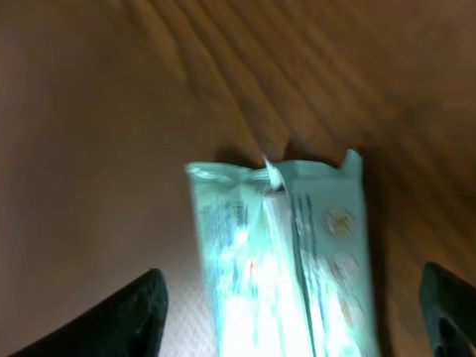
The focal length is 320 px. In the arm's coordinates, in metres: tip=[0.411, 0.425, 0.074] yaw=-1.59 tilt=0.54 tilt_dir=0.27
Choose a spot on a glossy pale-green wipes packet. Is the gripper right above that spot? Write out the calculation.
Glossy pale-green wipes packet: pixel (282, 222)
Spot straight below the gripper: (305, 264)
Offset right in the image ≈ -0.010 m
Offset up in the image ≈ 0.019 m
Image right, in the arm's axes = (cos(yaw), sin(yaw)) = (cos(-1.59), sin(-1.59)) = (-0.019, -1.000)
Image up, in the arm's axes = (-sin(yaw), cos(yaw)) = (1.000, -0.019)
Move = offset right × image right + offset up × image up = -0.010 × (-0.019, -1.000) + 0.019 × (1.000, -0.019) = (0.019, 0.010) m
Goal = tip + move = (0.411, 0.425) + (0.019, 0.010) = (0.430, 0.435) m
Distance to move = √(0.019² + 0.010²) = 0.021 m
Lined up (within 0.02 m)? 0.021 ≥ 0.02, so no
